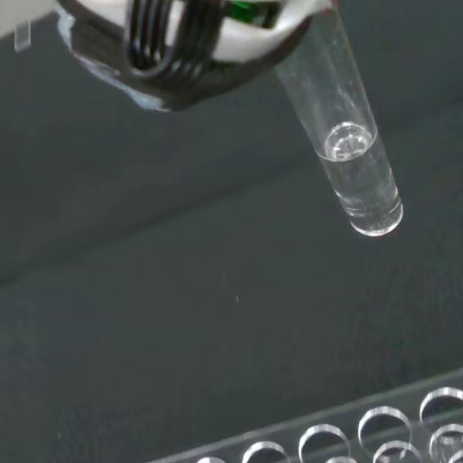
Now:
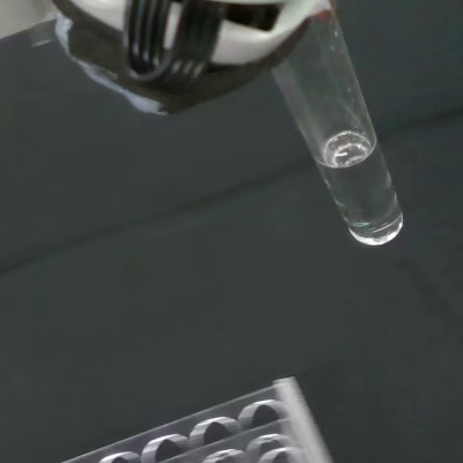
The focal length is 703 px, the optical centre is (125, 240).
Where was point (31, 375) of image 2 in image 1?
[319, 289]
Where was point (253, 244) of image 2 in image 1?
out of view
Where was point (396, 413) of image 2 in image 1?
out of view
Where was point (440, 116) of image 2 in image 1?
out of view
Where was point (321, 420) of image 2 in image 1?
out of view
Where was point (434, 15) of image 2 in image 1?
out of view
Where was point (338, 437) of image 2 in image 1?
out of view
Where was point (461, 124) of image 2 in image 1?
out of view
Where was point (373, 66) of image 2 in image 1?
out of view
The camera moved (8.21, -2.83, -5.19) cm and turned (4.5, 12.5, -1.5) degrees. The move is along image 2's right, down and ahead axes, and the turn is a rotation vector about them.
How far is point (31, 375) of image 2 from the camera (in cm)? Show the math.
Match in image 1: (319, 289)
Lens distortion: small
Corrected for the turn = (319, 289) rotated by (-4.5, -12.5, 1.5) degrees = (160, 345)
Parallax in x = 160 − 31 = 129 px
Pixels from centre = 160 − 125 = 35 px
Depth = (focal length × move right − pixels from centre × move ahead) ÷ parallax = (703 × 8.21 − 35 × (-5.19)) ÷ 129 = (5771.63 − (-181.65)) ÷ 129 = 5953.28 ÷ 129 = 46.1 cm
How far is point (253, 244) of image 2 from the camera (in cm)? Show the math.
Match in image 1: out of view, so can't triangulate
Depth ≈ 49.4 cm
